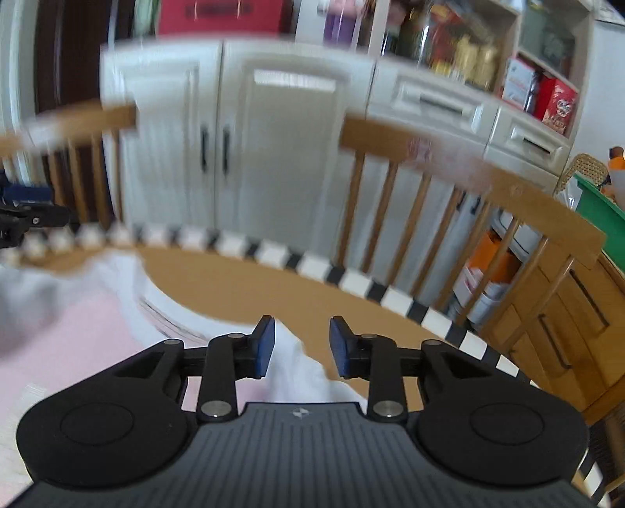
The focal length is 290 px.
Operator: Depth order question: does pixel (316, 27) come after pixel (82, 241) going away from the camera? (Y/N)
Robot: Y
Operator: I'm trying to tell which is farther from the camera, pixel (334, 226) or pixel (192, 238). Reply in plain English.
Robot: Pixel (334, 226).
Operator: Tell which is farther away: pixel (484, 111) or pixel (69, 106). Reply in plain English.
Robot: The farther one is pixel (69, 106).
Operator: What distance separates pixel (359, 234) from the camera? Reply in plain English.
Robot: About 1.007 m from the camera.
